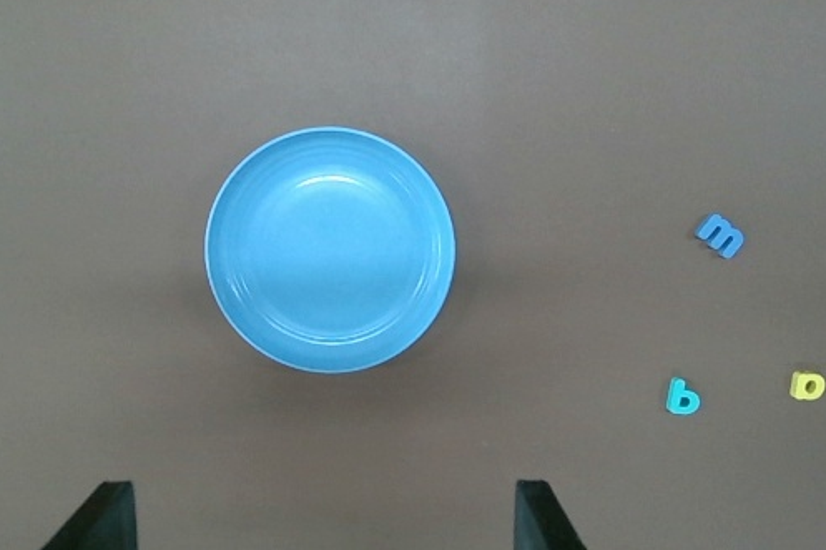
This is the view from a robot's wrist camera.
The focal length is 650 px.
The width across the blue plate works out to 19.5 cm.
In camera coordinates, the blue plate has a depth of 52.8 cm.
